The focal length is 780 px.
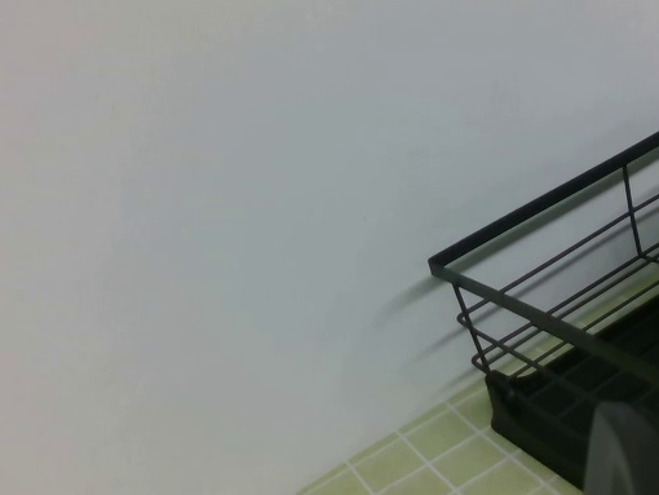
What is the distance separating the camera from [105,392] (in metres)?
0.470

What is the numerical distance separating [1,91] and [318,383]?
270 millimetres

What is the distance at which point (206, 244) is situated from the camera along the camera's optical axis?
0.465m

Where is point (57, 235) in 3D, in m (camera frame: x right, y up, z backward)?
(-0.147, 0.006, -0.427)

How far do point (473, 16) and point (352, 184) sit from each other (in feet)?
0.423

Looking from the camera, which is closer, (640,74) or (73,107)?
(73,107)

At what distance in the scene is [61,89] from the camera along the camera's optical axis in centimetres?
40.4

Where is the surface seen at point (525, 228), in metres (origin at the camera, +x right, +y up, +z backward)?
(0.143, 0.014, -0.567)

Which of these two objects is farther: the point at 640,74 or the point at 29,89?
the point at 640,74

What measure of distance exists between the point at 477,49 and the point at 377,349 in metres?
0.212

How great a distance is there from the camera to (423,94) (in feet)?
1.618

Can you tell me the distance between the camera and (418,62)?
1.588 ft

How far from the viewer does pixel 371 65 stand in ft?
1.546

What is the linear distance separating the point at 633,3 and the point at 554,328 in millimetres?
263

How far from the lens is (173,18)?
0.416 metres

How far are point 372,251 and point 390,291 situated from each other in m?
0.035

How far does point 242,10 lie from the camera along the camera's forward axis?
0.429 metres

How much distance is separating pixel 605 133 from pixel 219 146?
0.954 ft

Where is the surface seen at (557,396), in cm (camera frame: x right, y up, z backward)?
(15.5, -10.1, -52.8)

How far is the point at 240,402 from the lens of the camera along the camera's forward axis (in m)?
0.513
